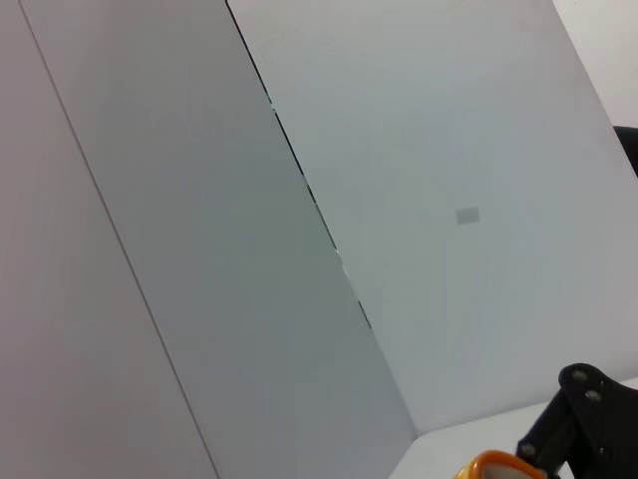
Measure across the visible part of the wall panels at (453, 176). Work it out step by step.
True size ~ 40.4 cm
Edge pixels: (330, 231), (602, 110)
Size in pixels = sqrt((602 - 330)**2 + (231 - 110)**2) = 298 px
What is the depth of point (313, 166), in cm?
93.9
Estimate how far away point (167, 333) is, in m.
0.585
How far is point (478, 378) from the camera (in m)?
0.881
